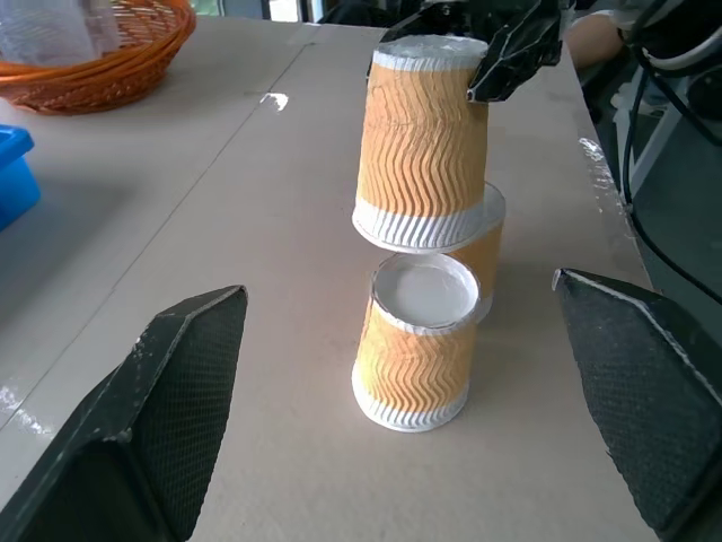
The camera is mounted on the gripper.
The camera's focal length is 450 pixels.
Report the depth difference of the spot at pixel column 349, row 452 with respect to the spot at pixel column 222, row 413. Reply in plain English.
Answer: About 15.0 cm further away.
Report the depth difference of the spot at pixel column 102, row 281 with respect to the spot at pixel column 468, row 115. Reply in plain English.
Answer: About 13.2 cm further away.
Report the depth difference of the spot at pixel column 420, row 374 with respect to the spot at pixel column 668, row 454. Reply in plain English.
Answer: About 14.5 cm further away.
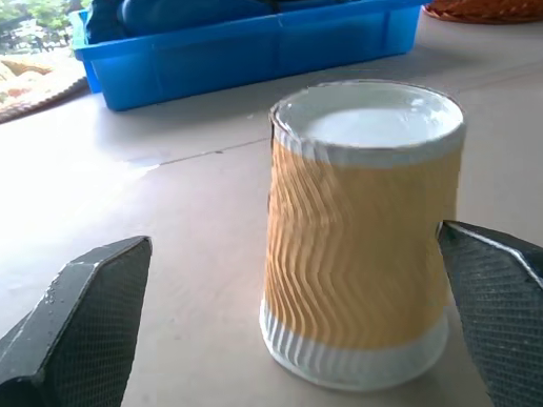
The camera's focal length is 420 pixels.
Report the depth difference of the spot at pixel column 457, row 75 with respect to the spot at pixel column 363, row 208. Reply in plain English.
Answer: About 26.5 cm further away.
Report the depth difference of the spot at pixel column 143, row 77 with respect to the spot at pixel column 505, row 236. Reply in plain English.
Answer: About 25.0 cm further away.
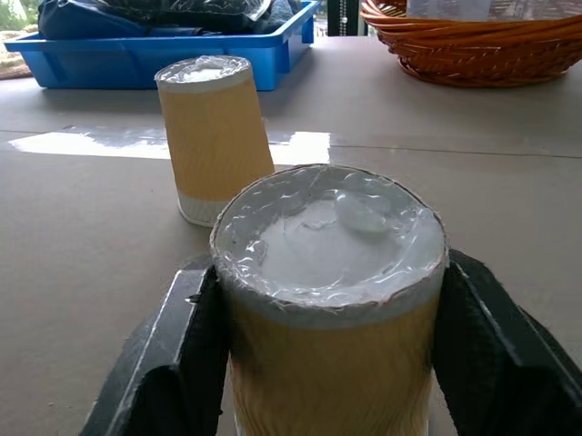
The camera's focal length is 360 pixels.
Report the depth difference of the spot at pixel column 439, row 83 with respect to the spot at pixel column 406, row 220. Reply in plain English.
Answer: About 28.9 cm further away.
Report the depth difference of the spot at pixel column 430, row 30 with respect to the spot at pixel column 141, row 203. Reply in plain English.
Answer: About 9.4 cm further away.
